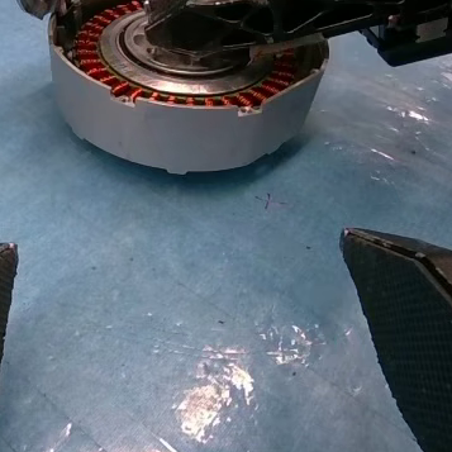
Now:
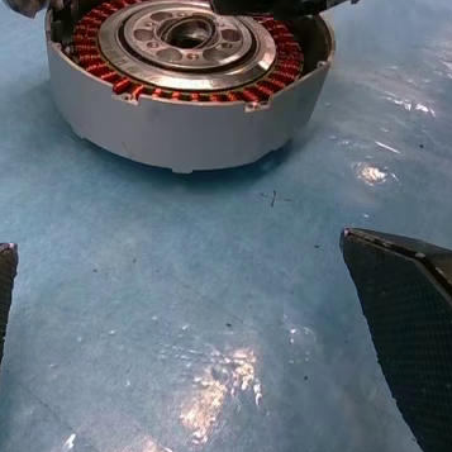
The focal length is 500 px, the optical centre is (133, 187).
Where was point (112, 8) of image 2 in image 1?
[114, 14]
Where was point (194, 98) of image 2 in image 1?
[189, 101]
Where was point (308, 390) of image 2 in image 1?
[296, 385]
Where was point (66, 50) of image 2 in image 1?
[68, 54]
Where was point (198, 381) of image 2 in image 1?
[190, 375]
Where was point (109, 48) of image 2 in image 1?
[109, 53]
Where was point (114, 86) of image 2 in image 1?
[113, 89]
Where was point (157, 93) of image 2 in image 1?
[154, 96]
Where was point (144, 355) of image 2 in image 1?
[139, 349]
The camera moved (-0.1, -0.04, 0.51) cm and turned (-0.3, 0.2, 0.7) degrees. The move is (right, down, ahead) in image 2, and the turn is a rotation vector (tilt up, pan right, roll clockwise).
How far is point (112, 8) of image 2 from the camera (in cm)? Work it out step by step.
In image 1: (114, 14)
Lens distortion: small
Corrected for the turn = (114, 14) rotated by (0.3, -0.2, -0.7) degrees = (110, 11)
Parallax in y = 11 - 8 = 3 px, too small to triangulate
Estimated depth ≈ 17.1 cm
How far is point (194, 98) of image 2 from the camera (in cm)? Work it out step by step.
In image 1: (189, 101)
Lens distortion: small
Corrected for the turn = (189, 101) rotated by (0.3, -0.2, -0.7) degrees = (186, 98)
Parallax in x = 186 - 194 = -8 px, too small to triangulate
Estimated depth ≈ 13.8 cm
